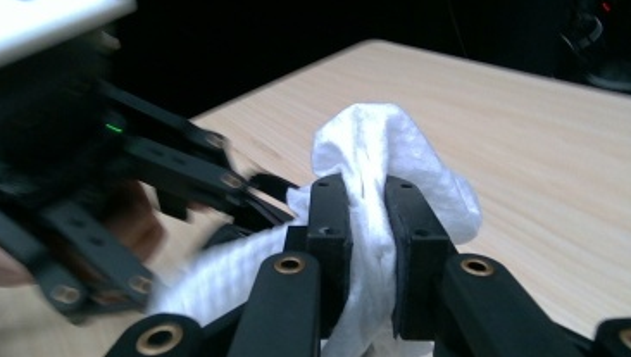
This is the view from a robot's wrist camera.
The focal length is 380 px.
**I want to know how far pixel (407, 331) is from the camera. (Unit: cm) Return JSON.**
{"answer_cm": 7.9}

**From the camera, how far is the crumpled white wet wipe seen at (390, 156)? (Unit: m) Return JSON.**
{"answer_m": 0.113}

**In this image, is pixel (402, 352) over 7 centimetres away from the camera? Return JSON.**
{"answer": true}

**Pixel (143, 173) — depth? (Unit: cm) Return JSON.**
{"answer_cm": 16.2}

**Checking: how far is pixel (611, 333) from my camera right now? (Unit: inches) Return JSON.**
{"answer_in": 2.1}

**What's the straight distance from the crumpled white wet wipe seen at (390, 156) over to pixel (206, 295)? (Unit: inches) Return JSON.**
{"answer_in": 2.5}

